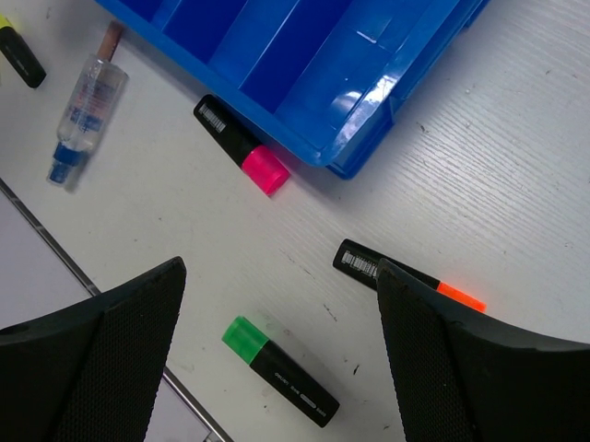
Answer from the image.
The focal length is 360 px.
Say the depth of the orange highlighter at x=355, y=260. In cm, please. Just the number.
26.3

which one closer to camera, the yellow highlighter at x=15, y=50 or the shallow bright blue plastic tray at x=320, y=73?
shallow bright blue plastic tray

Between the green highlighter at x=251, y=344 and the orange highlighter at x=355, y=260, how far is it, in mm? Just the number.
106

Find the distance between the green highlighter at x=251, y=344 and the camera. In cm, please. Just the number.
28.4

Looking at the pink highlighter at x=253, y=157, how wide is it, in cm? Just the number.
2.7

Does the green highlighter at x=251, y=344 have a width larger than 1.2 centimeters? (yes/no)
yes

